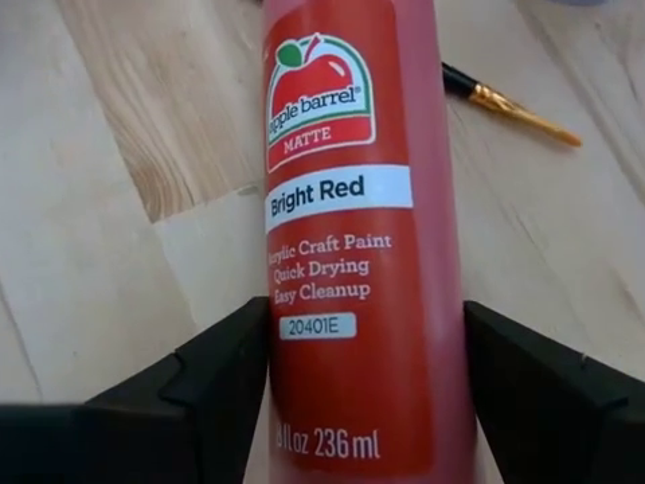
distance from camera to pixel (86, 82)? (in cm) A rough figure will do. 12
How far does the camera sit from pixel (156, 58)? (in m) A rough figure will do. 0.13
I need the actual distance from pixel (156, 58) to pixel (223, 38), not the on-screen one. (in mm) 20
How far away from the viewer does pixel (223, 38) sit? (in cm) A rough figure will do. 13
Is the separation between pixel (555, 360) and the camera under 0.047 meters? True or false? False
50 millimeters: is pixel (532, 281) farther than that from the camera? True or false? True
